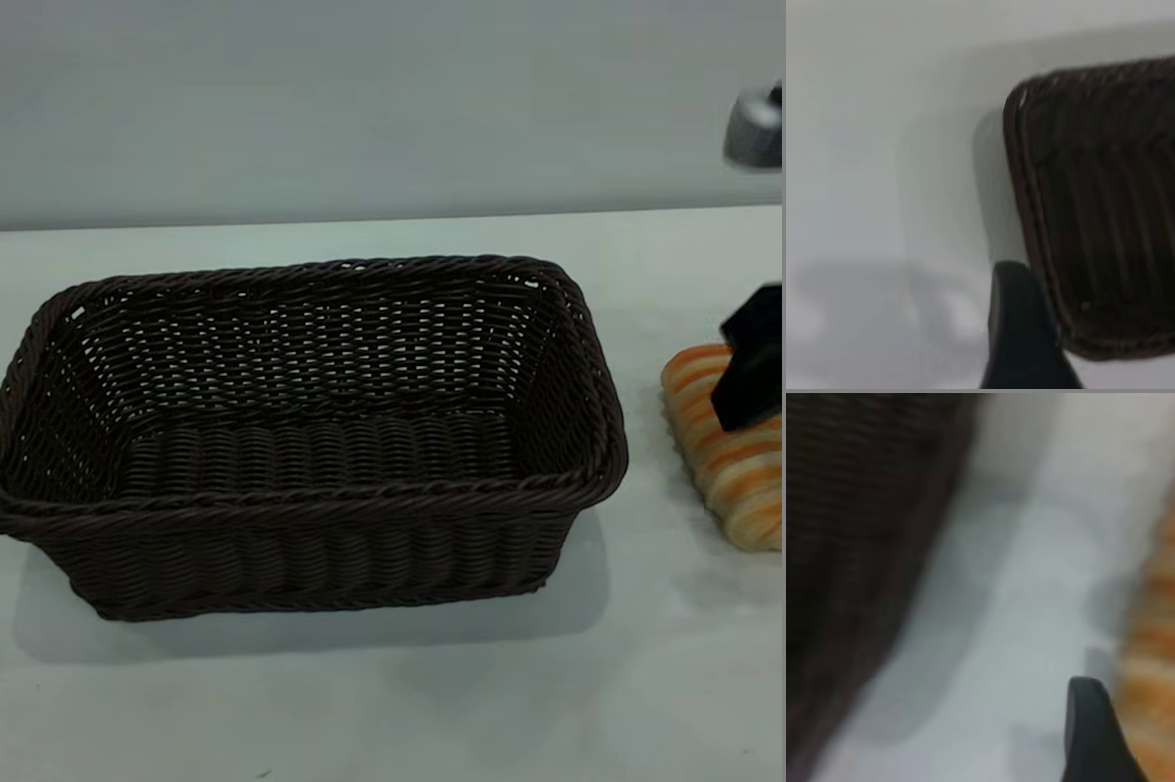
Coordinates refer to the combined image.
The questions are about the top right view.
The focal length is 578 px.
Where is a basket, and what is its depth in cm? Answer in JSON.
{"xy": [1106, 211], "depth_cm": 47.5}
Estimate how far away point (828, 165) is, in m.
0.498
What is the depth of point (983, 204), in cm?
49.0
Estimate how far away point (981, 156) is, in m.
0.500
